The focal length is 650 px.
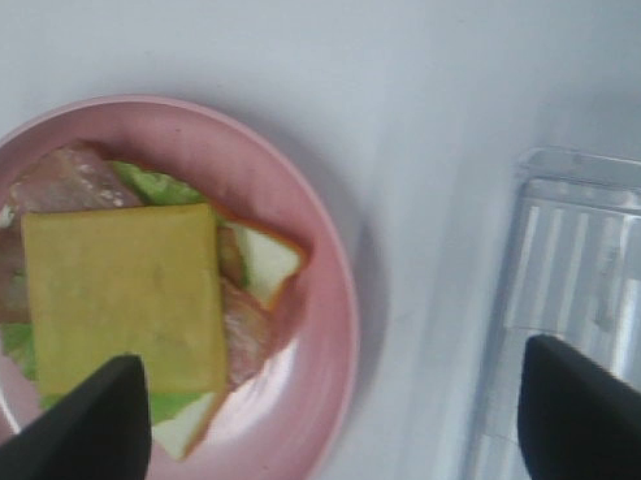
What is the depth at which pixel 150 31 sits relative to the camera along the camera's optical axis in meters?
0.307

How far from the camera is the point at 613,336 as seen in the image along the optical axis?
0.946 feet

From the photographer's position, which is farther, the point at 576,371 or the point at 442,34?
the point at 442,34

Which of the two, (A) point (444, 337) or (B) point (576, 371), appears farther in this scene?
(A) point (444, 337)

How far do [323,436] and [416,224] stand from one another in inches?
4.00

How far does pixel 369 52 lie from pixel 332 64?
0.059ft

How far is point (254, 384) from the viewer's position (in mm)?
303

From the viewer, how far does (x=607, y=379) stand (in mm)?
102

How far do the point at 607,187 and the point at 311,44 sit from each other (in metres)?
0.147

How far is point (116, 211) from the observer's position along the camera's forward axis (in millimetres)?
273

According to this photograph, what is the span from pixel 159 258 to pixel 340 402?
3.81 inches

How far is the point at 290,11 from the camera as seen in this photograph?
0.298 m

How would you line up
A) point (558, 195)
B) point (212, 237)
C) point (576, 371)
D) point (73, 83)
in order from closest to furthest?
point (576, 371)
point (212, 237)
point (558, 195)
point (73, 83)

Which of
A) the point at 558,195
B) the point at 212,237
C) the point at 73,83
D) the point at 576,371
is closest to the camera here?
the point at 576,371

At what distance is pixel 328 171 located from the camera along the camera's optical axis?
11.80 inches

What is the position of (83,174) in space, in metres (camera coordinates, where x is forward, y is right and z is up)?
(0.275, -0.100, 0.028)

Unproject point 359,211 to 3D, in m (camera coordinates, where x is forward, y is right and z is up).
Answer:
(0.299, 0.018, 0.013)

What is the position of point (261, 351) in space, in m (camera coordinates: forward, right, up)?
(0.272, -0.024, -0.046)

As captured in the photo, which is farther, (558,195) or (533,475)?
(558,195)

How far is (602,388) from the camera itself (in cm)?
9.8

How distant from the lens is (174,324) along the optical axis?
0.901 ft

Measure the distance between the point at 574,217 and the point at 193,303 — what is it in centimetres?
17.0

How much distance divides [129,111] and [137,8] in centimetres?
5.7
